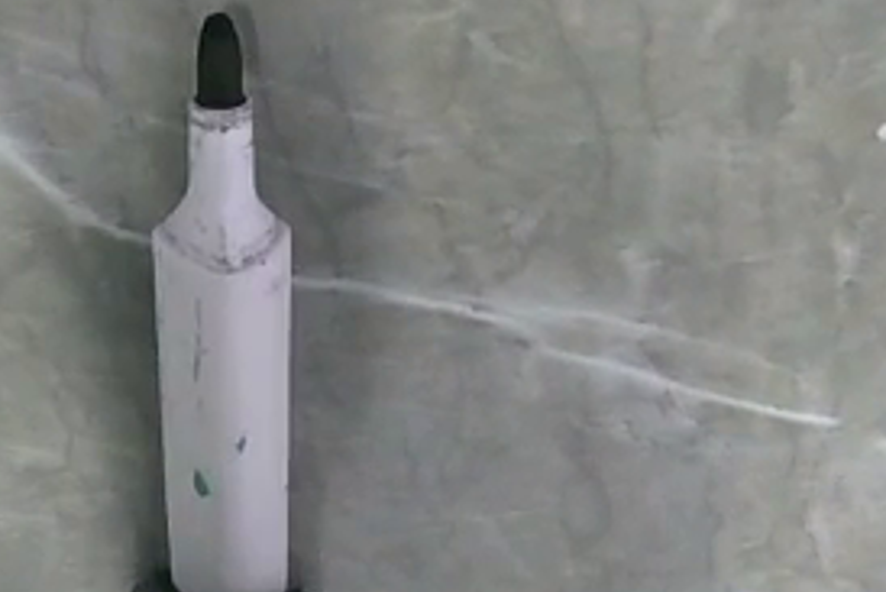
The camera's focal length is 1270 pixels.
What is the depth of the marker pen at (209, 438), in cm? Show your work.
Actual size ≈ 1.2 cm
Endpoints: (163, 438), (286, 438)
Size in pixels = 286 - 163 = 123 px
Depth = focal length × actual size / size in pixels = 1270 × 1.2 / 123 = 12.4 cm
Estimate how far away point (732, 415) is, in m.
0.138
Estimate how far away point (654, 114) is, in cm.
11.6
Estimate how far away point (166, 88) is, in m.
0.112
